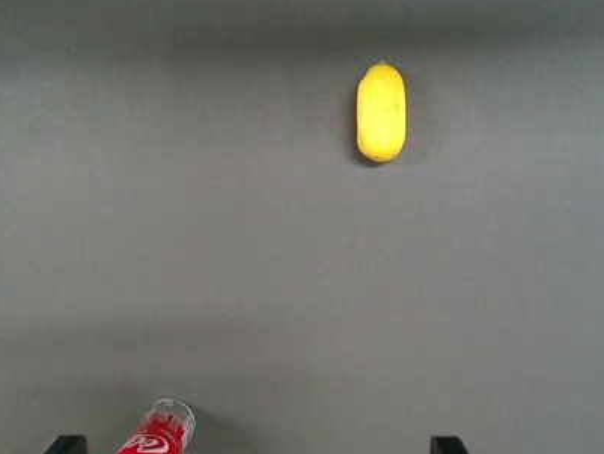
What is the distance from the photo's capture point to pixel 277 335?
0.597 meters

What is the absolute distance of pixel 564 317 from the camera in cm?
59.4

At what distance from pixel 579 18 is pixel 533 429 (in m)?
0.399

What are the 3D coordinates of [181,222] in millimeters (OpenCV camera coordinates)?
(-118, -4, 585)

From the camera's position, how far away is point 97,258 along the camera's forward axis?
1.931ft

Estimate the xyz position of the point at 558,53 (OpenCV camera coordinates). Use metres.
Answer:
(0.236, -0.160, 0.564)

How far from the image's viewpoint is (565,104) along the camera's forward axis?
0.569m

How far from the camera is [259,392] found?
60.4 cm

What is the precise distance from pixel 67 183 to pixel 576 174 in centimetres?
48.9

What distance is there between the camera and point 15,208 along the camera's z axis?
0.585 m

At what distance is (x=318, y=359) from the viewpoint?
0.599 m

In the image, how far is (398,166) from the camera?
576mm

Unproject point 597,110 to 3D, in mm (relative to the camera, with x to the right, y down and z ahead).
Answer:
(276, -108, 570)

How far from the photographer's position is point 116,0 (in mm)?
561

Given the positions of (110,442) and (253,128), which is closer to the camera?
(253,128)

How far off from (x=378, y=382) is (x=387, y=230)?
0.510ft

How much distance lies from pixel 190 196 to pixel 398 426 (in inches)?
12.31

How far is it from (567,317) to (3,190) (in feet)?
1.859

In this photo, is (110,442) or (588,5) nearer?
(588,5)

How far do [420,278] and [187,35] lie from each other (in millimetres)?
322
